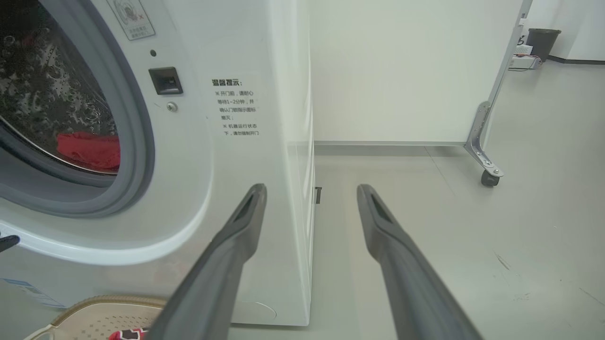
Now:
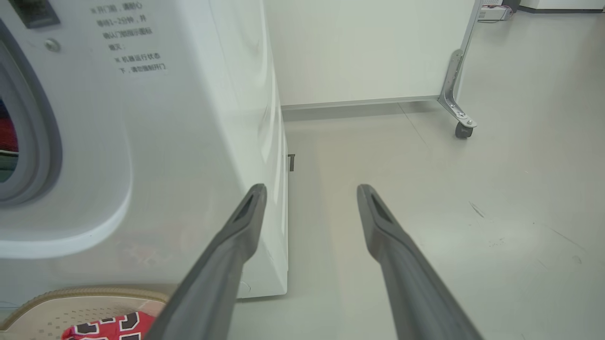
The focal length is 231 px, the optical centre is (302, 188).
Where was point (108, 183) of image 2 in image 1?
[181, 209]
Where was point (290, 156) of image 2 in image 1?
[317, 188]
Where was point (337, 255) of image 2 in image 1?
[359, 292]
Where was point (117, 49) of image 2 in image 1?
[227, 119]
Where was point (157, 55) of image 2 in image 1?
[254, 126]
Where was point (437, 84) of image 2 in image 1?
[464, 131]
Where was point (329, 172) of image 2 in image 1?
[354, 208]
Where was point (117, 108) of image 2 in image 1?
[213, 157]
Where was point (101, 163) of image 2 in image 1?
[180, 193]
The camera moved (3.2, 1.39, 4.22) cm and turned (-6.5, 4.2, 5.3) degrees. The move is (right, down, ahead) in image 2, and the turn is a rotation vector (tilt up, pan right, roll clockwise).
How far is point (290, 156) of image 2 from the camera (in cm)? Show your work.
Match in image 1: (317, 188)
Lens distortion: small
With the camera's turn undone = (317, 188) rotated by (6.5, -4.2, -5.3) degrees = (299, 161)
Disparity in x = 299 - 290 = 9 px, too small to triangulate
Depth by eye ≈ 81.3 cm
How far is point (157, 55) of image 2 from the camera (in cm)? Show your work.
Match in image 1: (254, 126)
Lens distortion: small
With the camera's turn undone = (254, 126) rotated by (6.5, -4.2, -5.3) degrees = (227, 101)
Disparity in x = 227 - 157 = 70 px
Pixels from centre = 227 - 302 = -75 px
Depth = (focal length · move right - pixels from centre · move ahead) / disparity = (231 · 3.2 - (-75) · 4.22) / 70 = (739.2 - (-316.5)) / 70 = 1055.7 / 70 = 15.1 cm
